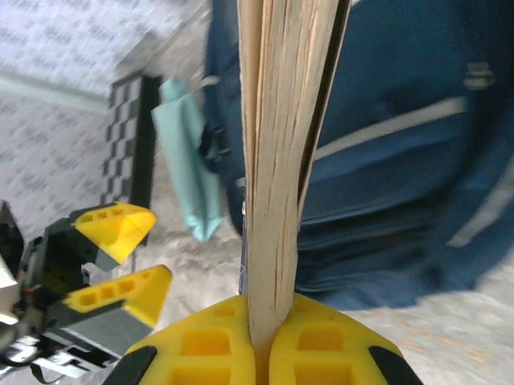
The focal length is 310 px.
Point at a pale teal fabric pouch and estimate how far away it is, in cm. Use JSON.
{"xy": [179, 119], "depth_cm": 48.0}
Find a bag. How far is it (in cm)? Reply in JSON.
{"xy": [407, 220], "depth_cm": 21.6}
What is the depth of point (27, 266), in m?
0.23
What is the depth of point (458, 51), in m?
0.19
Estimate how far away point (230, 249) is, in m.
0.45
